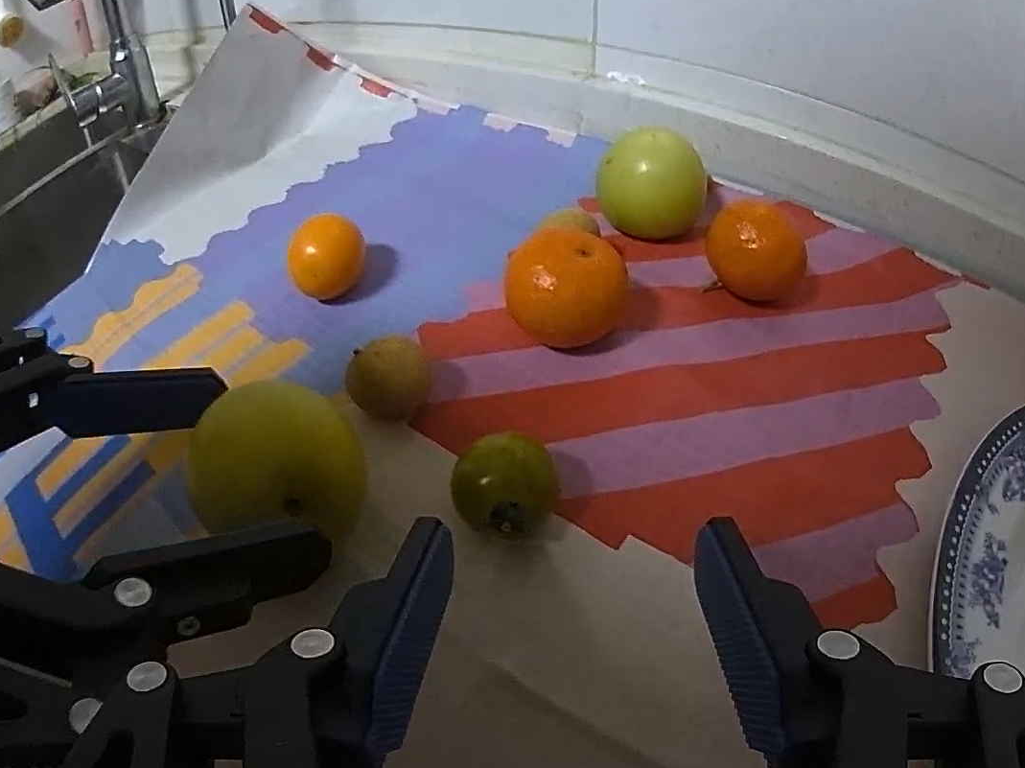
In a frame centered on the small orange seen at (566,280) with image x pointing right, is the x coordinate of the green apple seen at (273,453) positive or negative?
negative

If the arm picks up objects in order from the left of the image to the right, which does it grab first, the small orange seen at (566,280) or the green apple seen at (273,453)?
the green apple

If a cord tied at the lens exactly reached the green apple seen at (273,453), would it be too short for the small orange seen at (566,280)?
yes

